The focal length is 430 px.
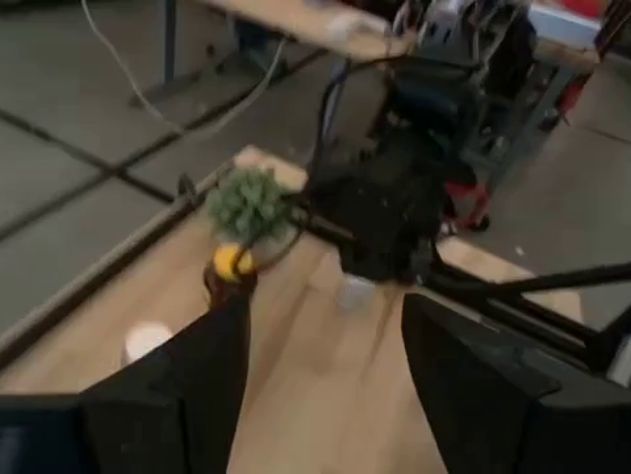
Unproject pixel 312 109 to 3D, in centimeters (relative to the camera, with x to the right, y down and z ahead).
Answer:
(-3.0, -96.7, 326.2)

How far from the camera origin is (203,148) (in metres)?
2.548

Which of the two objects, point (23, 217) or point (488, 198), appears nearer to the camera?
point (23, 217)

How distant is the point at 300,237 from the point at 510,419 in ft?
2.427

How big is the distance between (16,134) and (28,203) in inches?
24.65

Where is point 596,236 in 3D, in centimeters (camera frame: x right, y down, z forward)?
(177.1, -0.3, 277.5)

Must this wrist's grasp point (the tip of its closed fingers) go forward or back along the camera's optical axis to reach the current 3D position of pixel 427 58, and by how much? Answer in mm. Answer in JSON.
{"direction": "forward", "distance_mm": 269}

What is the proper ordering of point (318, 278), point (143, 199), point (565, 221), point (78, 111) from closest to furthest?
point (318, 278), point (143, 199), point (78, 111), point (565, 221)

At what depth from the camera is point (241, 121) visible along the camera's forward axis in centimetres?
289.0

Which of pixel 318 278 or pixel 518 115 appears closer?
pixel 318 278

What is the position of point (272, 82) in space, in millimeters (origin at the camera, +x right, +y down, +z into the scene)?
(-355, -1265, 3483)

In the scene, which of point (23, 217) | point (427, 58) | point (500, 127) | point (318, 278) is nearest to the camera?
point (427, 58)

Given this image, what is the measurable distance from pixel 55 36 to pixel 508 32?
3812 mm

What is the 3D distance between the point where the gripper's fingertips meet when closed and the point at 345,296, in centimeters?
61.0

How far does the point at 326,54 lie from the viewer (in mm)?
4232

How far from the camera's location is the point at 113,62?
10.249 feet

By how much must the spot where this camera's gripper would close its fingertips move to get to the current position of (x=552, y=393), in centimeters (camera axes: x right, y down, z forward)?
(3.0, 0.2, -4.8)

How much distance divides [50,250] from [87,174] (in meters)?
0.568

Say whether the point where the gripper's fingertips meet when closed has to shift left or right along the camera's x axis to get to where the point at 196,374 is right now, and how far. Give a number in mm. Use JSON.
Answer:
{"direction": "left", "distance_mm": 22}

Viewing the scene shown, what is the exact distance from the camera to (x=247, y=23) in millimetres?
3316

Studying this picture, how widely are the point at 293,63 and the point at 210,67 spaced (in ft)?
2.747

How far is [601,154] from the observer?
386.1 cm

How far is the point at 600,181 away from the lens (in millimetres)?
3420

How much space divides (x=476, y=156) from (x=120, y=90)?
2.359 meters

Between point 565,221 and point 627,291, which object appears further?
point 565,221

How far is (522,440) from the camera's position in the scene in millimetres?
63

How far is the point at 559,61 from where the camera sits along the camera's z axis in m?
2.080
